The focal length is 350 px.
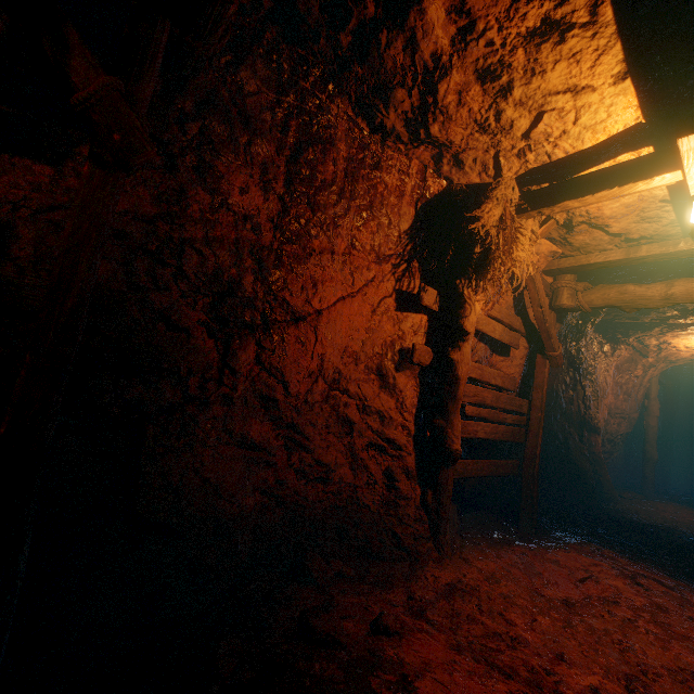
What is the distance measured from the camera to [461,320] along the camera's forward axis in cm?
408

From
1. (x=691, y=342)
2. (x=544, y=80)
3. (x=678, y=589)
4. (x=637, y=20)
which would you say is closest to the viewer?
(x=637, y=20)

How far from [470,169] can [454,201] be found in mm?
370

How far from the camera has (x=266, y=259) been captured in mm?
3066

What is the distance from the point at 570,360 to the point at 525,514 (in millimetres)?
3963

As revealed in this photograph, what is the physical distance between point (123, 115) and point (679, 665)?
532 cm

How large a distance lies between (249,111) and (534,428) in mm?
5867

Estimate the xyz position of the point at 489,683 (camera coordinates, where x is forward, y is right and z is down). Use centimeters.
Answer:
(206, 85, 200)

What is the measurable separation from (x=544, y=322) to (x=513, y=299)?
59 cm

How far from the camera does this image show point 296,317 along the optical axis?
3217 millimetres

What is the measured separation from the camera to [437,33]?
104 inches

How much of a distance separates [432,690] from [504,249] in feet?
12.0

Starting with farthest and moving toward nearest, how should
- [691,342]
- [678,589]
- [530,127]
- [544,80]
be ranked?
[691,342], [678,589], [530,127], [544,80]

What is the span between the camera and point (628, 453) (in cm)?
1267

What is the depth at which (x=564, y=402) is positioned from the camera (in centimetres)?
790

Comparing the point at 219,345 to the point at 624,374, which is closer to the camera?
the point at 219,345

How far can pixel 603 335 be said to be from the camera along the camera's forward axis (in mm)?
9656

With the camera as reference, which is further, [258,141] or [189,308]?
[258,141]

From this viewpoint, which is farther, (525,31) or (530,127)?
(530,127)

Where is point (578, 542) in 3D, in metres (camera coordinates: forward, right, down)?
(5.17, 3.45, 2.92)

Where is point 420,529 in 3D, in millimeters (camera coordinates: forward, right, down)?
(3791, 800, 1996)

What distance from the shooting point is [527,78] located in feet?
9.62

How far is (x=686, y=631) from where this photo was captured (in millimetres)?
3160
